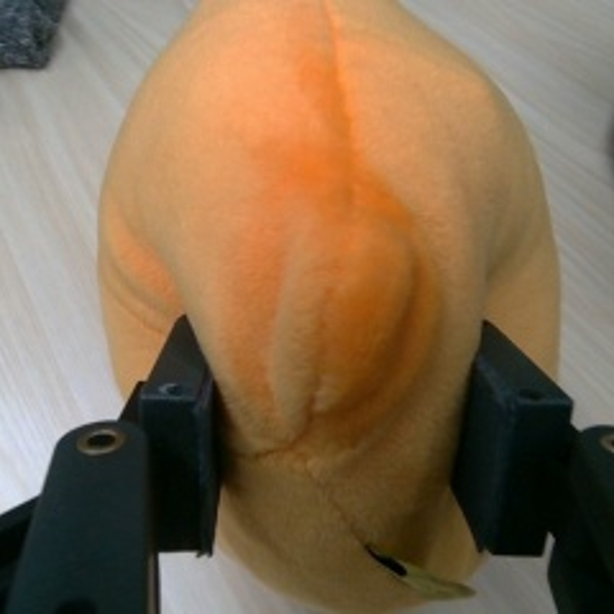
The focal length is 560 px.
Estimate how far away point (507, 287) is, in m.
0.10
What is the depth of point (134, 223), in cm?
9.3
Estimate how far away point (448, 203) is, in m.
0.07
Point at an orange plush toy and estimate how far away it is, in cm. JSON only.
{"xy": [323, 213], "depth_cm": 7.1}
